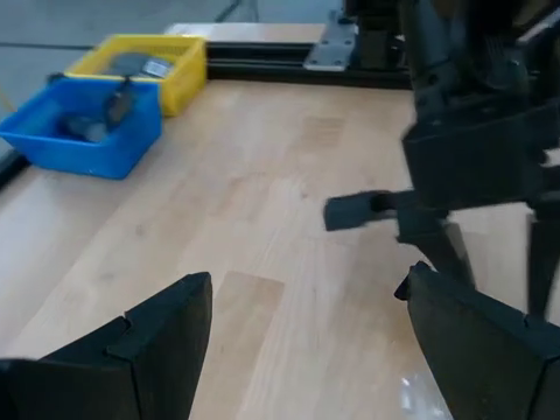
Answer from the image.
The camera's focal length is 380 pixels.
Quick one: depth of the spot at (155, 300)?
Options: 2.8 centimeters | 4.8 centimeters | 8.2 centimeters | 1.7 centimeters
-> 8.2 centimeters
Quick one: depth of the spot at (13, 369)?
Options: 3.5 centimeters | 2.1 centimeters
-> 3.5 centimeters
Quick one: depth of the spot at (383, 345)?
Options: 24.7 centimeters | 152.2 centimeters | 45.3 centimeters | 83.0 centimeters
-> 24.7 centimeters
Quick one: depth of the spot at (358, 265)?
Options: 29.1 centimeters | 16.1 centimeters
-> 29.1 centimeters
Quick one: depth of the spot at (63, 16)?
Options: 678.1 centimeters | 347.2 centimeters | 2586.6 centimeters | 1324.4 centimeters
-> 347.2 centimeters
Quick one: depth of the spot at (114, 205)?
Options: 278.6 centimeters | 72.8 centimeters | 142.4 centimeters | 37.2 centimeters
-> 37.2 centimeters
